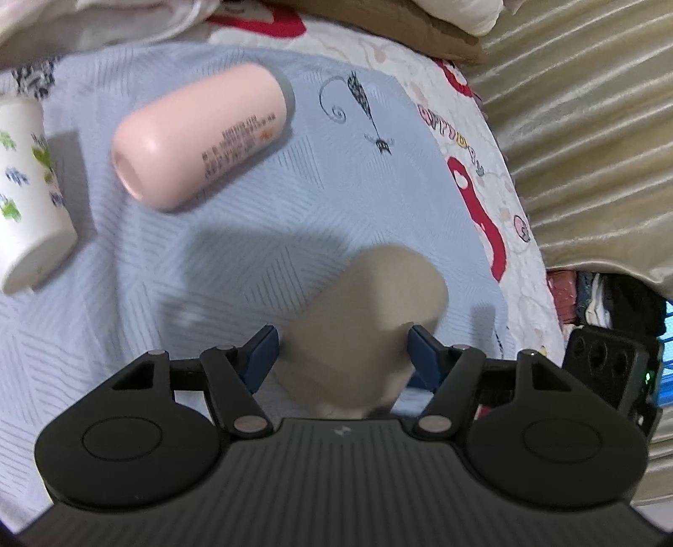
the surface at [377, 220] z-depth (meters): 0.29
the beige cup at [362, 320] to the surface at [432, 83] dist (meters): 0.56
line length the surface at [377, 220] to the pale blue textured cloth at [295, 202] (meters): 0.09
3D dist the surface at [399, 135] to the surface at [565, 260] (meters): 0.73
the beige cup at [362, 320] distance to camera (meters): 0.15
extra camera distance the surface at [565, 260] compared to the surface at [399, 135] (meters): 0.40
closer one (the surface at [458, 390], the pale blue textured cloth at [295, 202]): surface at [458, 390]
